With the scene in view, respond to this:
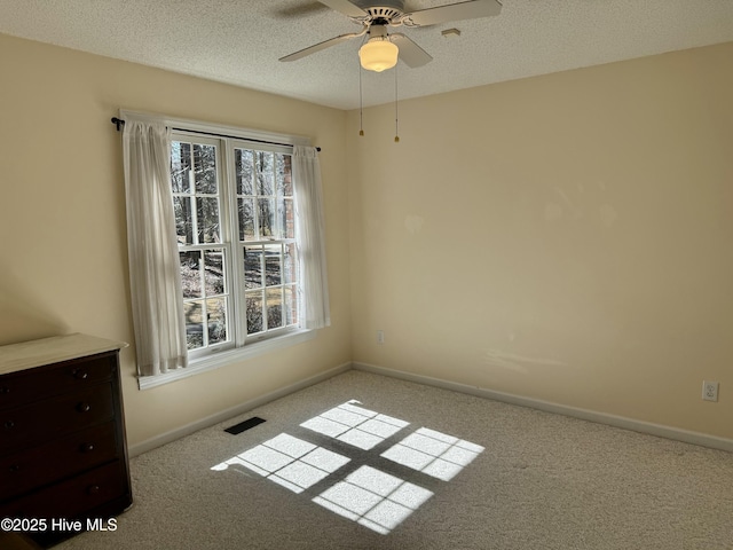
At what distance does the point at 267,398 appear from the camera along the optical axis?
13.2ft

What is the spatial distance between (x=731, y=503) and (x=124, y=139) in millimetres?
3965

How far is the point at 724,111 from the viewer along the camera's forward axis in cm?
292

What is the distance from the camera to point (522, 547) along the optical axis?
88.0 inches

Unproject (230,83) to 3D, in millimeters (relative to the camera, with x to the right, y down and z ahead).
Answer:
(-999, -1413, 3590)

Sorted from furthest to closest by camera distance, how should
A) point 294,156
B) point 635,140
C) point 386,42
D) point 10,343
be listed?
point 294,156 > point 635,140 > point 10,343 > point 386,42

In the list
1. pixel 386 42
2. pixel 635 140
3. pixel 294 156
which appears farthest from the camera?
pixel 294 156

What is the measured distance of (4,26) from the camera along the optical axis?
246cm

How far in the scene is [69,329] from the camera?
9.33 ft

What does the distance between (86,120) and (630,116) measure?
3421mm

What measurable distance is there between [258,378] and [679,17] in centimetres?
362

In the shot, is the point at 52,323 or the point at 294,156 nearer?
the point at 52,323

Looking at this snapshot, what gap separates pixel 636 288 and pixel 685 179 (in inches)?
29.6

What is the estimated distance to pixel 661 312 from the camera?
10.6 ft

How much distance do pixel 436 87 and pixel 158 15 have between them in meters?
2.16

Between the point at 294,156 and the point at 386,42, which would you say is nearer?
the point at 386,42

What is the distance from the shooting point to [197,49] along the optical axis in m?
2.85

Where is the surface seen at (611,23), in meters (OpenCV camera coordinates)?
(1.29, -1.32, 2.57)

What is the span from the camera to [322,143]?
4.43 m

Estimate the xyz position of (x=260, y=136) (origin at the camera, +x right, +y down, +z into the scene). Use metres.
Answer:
(-0.84, -1.09, 3.85)

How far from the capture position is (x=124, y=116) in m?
3.01

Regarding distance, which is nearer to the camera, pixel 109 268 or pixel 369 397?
pixel 109 268

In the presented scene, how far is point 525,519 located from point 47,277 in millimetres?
2869
